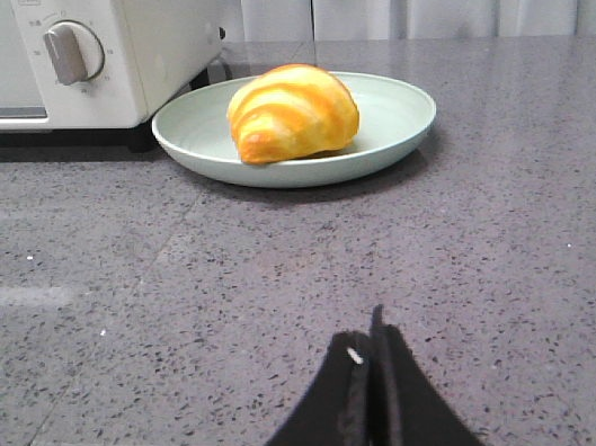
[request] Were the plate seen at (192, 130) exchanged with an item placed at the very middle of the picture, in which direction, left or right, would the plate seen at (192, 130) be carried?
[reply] Right.
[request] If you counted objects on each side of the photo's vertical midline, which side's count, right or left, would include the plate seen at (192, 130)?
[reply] Left.
